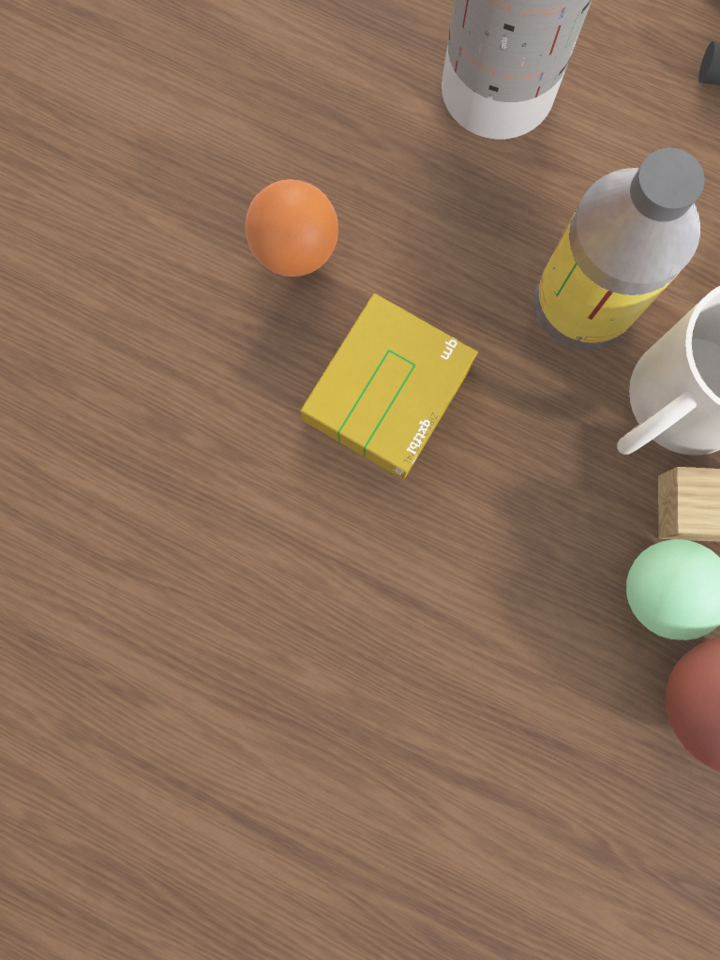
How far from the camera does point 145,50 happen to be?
0.563m

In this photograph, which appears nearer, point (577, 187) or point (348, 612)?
point (348, 612)

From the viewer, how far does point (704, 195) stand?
0.546 metres

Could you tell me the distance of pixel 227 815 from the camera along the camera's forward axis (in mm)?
483

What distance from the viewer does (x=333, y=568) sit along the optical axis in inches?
19.94

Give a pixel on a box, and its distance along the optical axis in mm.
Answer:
(388, 385), 497 mm

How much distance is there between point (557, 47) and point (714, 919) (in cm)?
50.0

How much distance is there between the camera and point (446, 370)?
1.635ft

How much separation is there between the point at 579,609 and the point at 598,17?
39.8cm

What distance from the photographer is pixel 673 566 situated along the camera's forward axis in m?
0.455

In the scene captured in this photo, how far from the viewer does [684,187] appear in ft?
1.256

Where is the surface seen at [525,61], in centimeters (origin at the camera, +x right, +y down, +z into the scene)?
(9.4, -23.8, 47.6)

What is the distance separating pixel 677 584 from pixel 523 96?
30.3 cm

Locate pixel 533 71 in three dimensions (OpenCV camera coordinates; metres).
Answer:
(0.101, -0.237, 0.486)

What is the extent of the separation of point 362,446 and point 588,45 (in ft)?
1.053

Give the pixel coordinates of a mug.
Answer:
[681, 385]

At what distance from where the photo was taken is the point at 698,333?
1.696 feet

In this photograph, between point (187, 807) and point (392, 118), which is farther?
point (392, 118)
